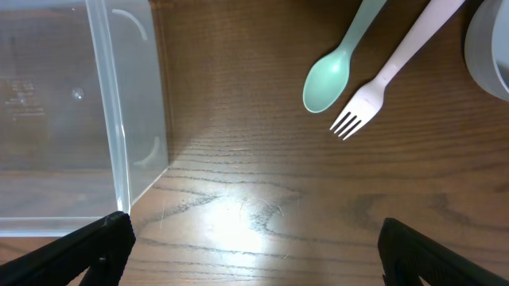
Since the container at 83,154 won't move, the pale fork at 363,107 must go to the left in the image to meet it.
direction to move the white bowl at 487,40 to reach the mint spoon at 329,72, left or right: left
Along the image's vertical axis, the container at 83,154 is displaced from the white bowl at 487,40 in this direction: down.
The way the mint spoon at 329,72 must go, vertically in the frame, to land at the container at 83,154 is down.
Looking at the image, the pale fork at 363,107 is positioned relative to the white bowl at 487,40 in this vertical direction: down.
